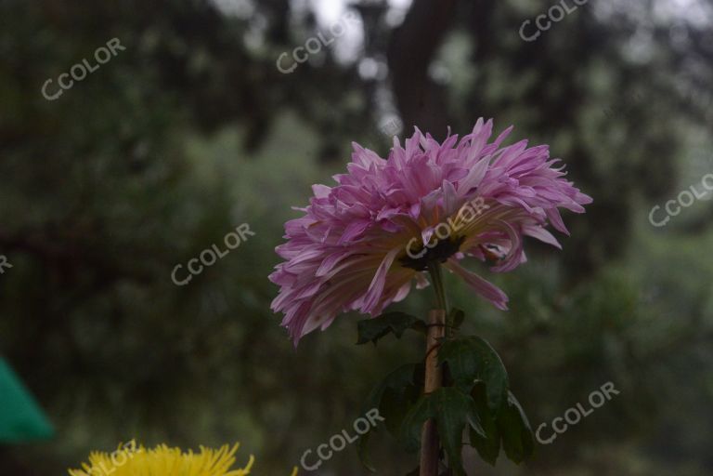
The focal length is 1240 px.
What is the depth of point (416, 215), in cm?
48.9
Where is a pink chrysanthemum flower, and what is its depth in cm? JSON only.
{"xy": [418, 222], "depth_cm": 50.2}
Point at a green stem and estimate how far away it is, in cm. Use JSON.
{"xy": [438, 286], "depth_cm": 52.0}
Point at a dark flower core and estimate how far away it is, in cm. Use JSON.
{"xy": [432, 254], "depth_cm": 51.4}
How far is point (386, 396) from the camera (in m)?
0.519
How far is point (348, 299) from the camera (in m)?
0.532
